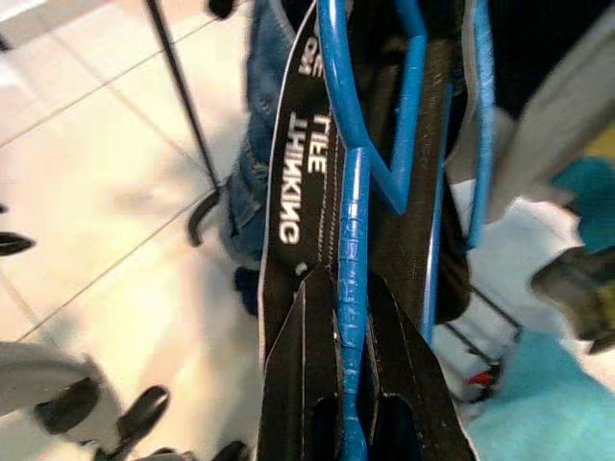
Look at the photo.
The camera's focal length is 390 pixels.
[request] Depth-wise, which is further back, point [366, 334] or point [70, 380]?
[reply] Point [70, 380], by depth.
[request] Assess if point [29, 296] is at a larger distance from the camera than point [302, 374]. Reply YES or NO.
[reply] YES
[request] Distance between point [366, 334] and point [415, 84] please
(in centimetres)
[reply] approx 12.1 cm
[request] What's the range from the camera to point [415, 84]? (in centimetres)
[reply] That's 16.0 cm.
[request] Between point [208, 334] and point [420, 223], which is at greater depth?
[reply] It's point [208, 334].
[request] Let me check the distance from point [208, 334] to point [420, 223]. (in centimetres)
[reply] Looks like 80.8 cm.
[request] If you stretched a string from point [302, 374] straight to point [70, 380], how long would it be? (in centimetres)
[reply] It comes to 53.8 cm.
